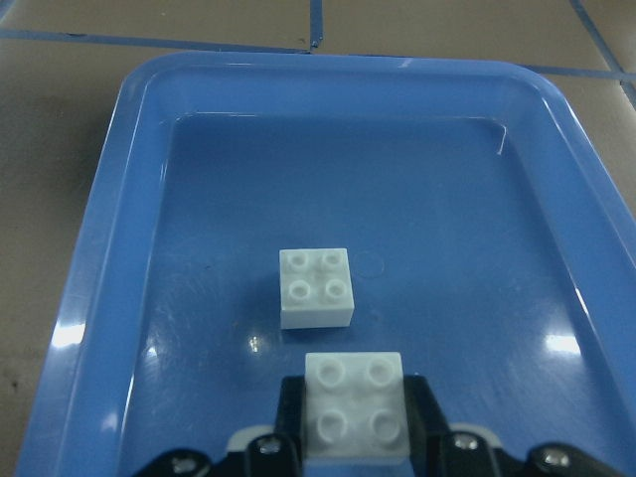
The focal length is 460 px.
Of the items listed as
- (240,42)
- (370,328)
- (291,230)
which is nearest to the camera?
(370,328)

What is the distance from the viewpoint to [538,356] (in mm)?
217

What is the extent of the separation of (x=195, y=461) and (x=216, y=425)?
0.087m

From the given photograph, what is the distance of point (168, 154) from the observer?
27.2cm

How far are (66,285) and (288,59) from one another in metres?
0.183

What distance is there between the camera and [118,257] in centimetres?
20.7

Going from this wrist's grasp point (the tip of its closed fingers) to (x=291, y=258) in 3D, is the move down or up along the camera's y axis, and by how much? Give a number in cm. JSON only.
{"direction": "up", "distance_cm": 4.8}

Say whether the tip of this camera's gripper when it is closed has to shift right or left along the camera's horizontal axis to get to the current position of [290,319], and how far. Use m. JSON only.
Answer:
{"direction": "left", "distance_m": 0.025}

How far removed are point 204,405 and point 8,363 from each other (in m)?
0.087

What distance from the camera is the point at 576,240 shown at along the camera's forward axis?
247mm

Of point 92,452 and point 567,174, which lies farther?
point 567,174

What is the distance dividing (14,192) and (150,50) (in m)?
0.144

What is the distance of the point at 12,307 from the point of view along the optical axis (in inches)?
8.33

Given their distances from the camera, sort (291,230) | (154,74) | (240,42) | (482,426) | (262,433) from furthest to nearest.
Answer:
1. (240,42)
2. (154,74)
3. (291,230)
4. (482,426)
5. (262,433)

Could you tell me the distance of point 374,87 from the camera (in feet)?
0.965

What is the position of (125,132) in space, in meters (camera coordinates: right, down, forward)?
(-0.101, -0.055, 0.239)

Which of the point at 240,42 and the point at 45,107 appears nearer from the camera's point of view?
the point at 45,107

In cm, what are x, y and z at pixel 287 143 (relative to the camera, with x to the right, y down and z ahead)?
(-2.0, -5.9, 28.6)

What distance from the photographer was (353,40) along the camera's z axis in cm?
35.9

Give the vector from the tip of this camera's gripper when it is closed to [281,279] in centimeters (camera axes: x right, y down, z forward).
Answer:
(-2.9, -3.9, 4.8)

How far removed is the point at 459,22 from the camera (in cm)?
38.6

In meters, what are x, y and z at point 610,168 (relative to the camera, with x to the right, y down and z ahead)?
(0.188, -0.045, 0.298)

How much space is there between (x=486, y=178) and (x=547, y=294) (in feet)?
0.265

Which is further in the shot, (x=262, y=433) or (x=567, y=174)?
(x=567, y=174)

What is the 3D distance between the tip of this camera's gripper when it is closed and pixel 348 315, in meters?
0.053

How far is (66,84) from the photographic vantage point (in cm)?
30.3

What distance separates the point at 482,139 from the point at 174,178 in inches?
7.69
